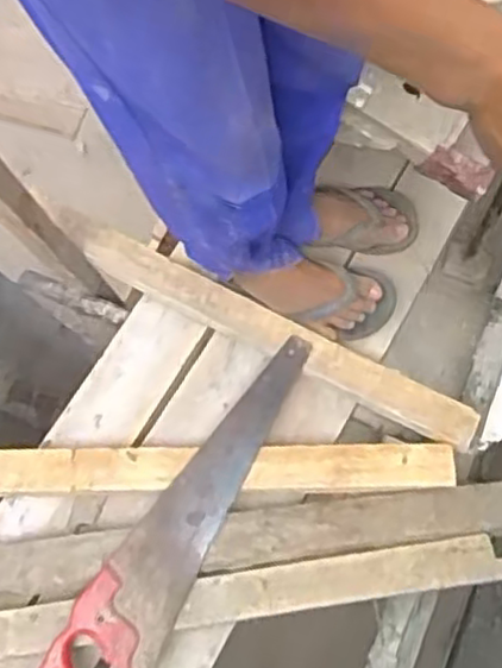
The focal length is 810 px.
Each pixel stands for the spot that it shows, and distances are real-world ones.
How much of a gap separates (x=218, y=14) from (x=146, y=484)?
66.2cm

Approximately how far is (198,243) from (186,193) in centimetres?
8.0

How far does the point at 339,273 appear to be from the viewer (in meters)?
1.09

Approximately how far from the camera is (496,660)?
138.4 cm

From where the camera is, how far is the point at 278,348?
3.659 ft

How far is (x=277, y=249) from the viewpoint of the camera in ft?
3.45

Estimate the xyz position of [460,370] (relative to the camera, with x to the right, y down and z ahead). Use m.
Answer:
(0.722, 0.115, 2.716)

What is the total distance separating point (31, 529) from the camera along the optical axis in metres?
1.11

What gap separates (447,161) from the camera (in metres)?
0.91

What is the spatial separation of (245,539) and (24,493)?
0.30 m

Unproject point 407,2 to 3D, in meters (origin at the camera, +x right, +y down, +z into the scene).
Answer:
(0.072, -0.153, 0.352)

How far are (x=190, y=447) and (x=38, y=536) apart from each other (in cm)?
21.4

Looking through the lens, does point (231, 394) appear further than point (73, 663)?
Yes

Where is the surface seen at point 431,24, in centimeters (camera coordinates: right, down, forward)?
(8.5, -14.6, 35.7)

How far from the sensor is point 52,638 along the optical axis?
3.437 ft

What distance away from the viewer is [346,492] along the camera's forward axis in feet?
3.43

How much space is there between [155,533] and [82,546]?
106mm

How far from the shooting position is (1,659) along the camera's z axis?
3.445ft

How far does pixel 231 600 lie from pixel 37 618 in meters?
0.23
